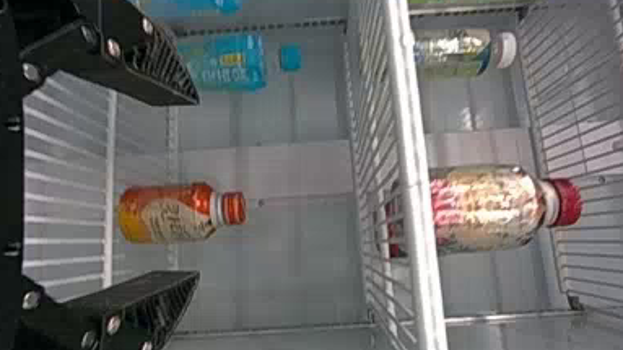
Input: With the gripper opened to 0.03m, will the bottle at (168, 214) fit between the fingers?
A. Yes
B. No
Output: B.
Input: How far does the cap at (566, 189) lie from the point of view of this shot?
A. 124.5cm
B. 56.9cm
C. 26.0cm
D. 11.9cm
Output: C.
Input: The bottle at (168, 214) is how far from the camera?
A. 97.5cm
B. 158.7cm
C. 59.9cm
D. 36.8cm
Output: D.
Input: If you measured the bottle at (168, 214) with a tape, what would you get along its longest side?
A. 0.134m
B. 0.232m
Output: A.
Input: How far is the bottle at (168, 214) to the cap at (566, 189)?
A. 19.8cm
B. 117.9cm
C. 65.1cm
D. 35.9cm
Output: D.
